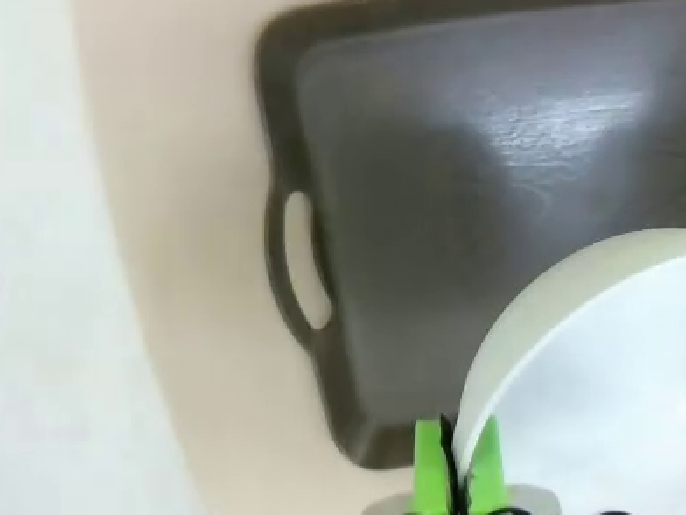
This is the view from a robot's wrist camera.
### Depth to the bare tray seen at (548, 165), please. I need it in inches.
Its depth is about 15.0 inches.

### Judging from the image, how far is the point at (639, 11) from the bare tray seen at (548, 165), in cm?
approx 12.1 centimeters

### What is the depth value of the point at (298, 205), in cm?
About 38.0 centimeters.

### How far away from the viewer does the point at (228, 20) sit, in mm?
I'd say 349 millimeters.

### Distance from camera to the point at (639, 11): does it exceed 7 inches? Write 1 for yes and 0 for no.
1

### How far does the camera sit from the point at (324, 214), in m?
It's about 0.382 meters away.

